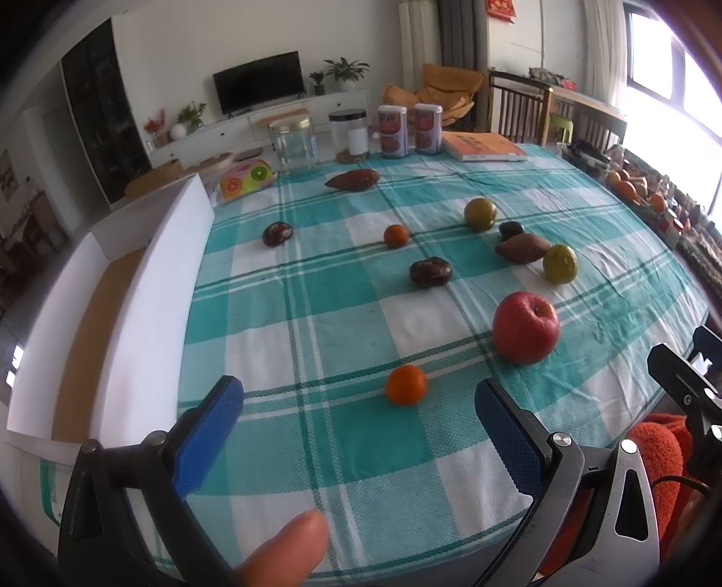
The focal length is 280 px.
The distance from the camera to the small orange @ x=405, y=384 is 21.5 centimetres.
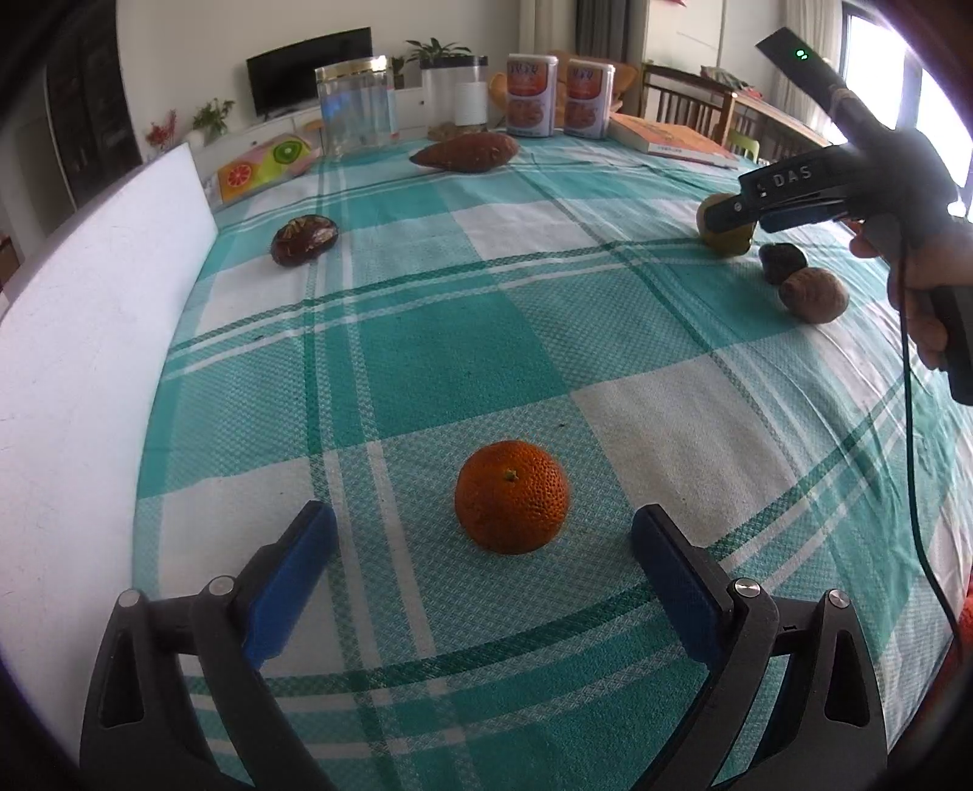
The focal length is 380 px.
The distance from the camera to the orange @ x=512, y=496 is 9.3 centimetres.
